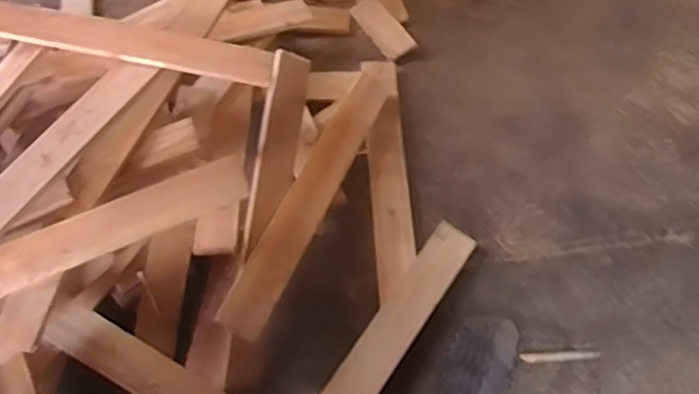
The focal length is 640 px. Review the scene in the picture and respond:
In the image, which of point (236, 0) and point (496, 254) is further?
point (236, 0)

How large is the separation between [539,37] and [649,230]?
0.440 meters

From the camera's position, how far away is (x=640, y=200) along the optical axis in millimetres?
1081

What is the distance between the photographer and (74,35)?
102.9 centimetres

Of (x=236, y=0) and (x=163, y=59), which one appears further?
(x=236, y=0)

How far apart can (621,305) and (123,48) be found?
885 millimetres

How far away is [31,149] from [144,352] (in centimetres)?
34.2

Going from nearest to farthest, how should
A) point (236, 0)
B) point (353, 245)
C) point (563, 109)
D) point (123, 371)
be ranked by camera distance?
point (123, 371) < point (353, 245) < point (563, 109) < point (236, 0)

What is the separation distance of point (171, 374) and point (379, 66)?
655 millimetres

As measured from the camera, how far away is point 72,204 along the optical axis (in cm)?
91.5

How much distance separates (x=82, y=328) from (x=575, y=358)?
0.704 m

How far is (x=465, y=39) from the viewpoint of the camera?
127.3cm

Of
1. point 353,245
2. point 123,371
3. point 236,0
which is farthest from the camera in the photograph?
point 236,0

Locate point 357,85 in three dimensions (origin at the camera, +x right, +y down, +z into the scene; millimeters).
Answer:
(13, -198, 1122)

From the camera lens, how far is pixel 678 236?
1.047 meters

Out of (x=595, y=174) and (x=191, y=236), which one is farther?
(x=595, y=174)

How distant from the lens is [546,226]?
3.435 feet

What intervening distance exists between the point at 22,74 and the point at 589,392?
1.019m

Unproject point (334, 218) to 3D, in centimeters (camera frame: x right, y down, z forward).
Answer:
(-2.5, 3.5, 104.1)

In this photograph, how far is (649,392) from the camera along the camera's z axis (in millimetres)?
925

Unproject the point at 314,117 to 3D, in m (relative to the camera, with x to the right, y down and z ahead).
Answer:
(-0.063, -0.143, 1.136)

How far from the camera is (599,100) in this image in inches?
46.50

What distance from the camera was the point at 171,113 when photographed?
1009 mm
